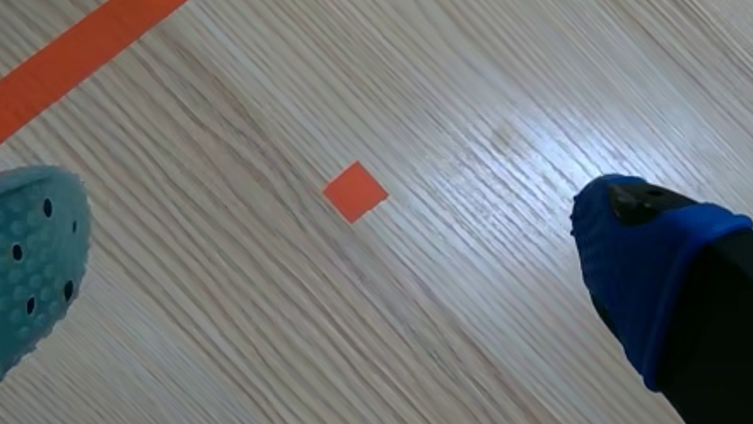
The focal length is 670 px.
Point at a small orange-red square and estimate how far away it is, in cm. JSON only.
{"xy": [354, 192], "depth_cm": 27.5}
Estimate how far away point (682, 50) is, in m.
0.320
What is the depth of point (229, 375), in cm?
25.2
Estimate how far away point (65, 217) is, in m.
0.108
